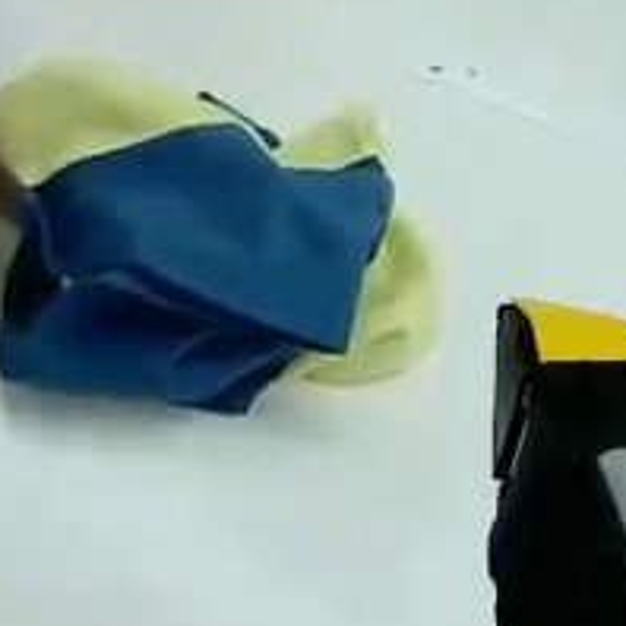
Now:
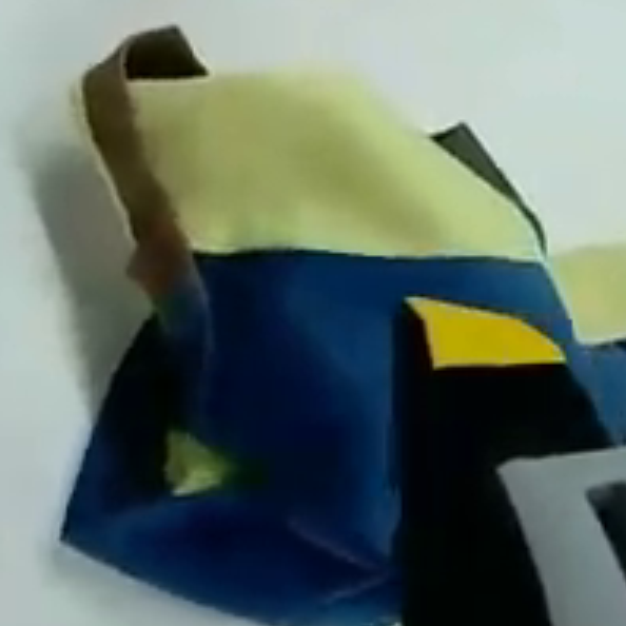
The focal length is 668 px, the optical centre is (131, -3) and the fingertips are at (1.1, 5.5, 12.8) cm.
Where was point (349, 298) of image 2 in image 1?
[118, 172]
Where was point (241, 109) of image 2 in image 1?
[27, 100]
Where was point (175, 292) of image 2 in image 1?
[20, 210]
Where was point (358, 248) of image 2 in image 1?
[115, 145]
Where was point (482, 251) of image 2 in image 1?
[187, 124]
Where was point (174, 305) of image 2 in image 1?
[22, 217]
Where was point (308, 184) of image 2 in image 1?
[79, 125]
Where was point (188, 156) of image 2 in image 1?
[8, 140]
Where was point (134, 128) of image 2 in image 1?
out of view
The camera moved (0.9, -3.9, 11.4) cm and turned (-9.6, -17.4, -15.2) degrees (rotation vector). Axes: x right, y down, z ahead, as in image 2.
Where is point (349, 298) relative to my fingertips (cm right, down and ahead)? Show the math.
Match in image 1: (118, 172)
Lens distortion: too large to triangulate
Estimated depth ≈ 14.0 cm
Right of the camera ≈ 5.1 cm
Down from the camera ≈ 7.1 cm
Offset = (right, down, depth) - fingertips = (5.1, 7.1, 14.0) - (1.1, 5.5, 12.8) = (4.0, 1.6, 1.2) cm
Would the fingertips close on that exact spot? maybe
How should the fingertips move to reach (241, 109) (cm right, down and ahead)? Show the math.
Match in image 1: (27, 100)
Lens distortion: small
Corrected for the turn = (27, 100) rotated by (9.6, 17.4, 15.2) degrees = (221, -16)
Parallax in y = -16 - 109 = -125 px
Pixels from centre = -16 - (-3) = -13 px
Depth = (focal length × move down - pixels from centre × move ahead) / parallax = (668 × (-3.9) - (-13) × 11.4) / (-125) = (-2605.2 - (-148.2)) / (-125) = -2457 / (-125) = 19.7 cm
Right of the camera = (x - centre x) × depth / focal length = (241 - 131) × 19.7 / 668 = 3.2 cm
Down from the camera = (y - centre y) × depth / focal length = (109 - (-3)) × 19.7 / 668 = 3.3 cm
Offset = (right, down, depth) - fingertips = (3.2, 3.3, 19.7) - (1.1, 5.5, 12.8) = (2.1, -2.2, 6.9) cm
Would the fingertips close on that exact spot? no
